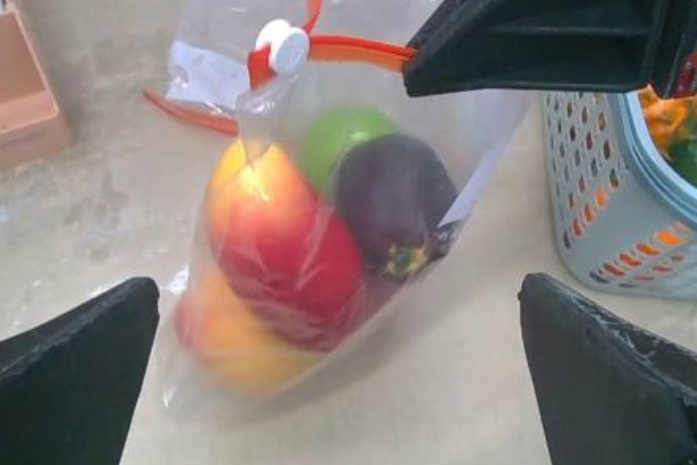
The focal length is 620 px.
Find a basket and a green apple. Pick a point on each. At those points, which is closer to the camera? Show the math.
Basket: pixel (639, 233), depth ≈ 38.0 cm
Green apple: pixel (343, 127), depth ≈ 23.4 cm
Depths: 23.4 < 38.0
Answer: green apple
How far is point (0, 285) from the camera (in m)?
0.420
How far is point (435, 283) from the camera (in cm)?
46.2
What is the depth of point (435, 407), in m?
0.418
